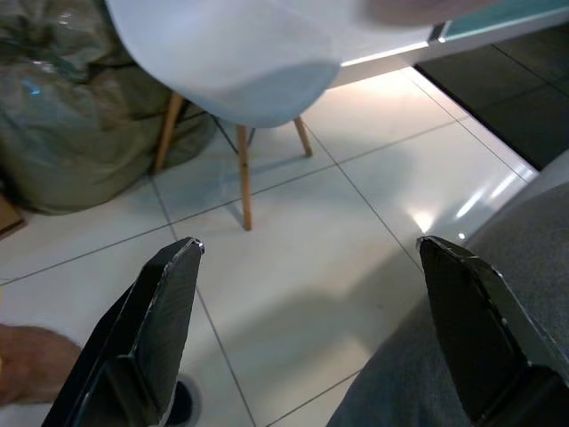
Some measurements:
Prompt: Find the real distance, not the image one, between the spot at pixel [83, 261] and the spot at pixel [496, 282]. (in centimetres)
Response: 97.8 cm

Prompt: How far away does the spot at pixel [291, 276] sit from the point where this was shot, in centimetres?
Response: 95.1 cm

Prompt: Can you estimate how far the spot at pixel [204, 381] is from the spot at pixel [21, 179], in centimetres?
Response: 61.7 cm

